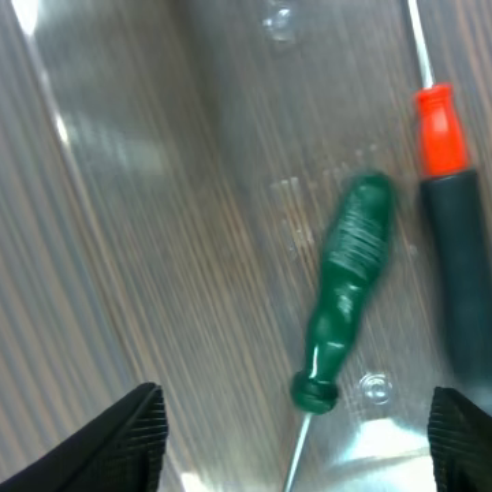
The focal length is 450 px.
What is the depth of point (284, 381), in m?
0.152
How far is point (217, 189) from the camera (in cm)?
14.2
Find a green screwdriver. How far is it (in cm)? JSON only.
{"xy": [357, 239], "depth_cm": 13.4}
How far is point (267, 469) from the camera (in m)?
0.159
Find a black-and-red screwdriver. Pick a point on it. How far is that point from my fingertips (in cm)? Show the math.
Where the fingertips would meet: at (295, 407), depth ≈ 9.5 cm
Black-and-red screwdriver: at (479, 334), depth ≈ 13.5 cm
Forward = object depth - fingertip depth = 13.5 - 9.5 = 4.0 cm
Right of the fingertips ≈ 5.6 cm
Down from the fingertips ≈ -0.8 cm
Straight-line distance = √(forward² + right² + down²) = √(4.0² + 5.6² + (-0.8)²) = 6.9 cm
